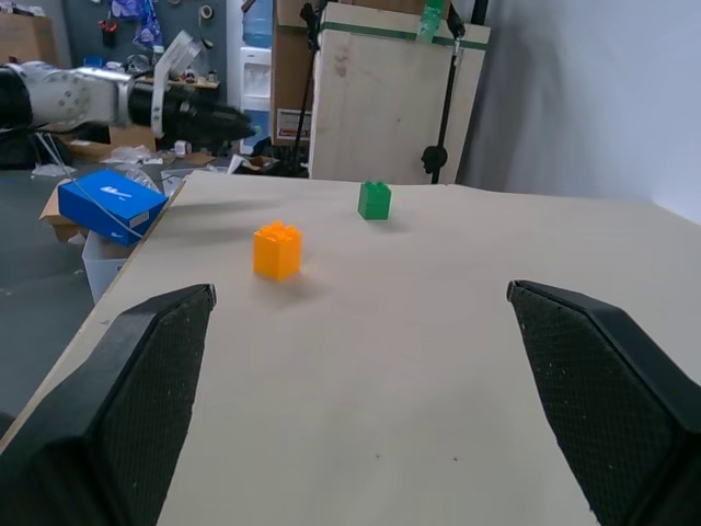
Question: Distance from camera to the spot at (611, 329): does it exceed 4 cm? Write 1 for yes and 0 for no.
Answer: 1

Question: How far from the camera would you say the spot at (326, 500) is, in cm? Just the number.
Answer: 19.6

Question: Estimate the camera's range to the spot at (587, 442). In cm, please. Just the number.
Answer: 7.4

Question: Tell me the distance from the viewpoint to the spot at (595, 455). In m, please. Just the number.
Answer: 0.072

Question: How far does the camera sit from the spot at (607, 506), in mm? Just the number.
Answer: 69

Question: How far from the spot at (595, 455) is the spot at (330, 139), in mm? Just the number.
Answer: 1323

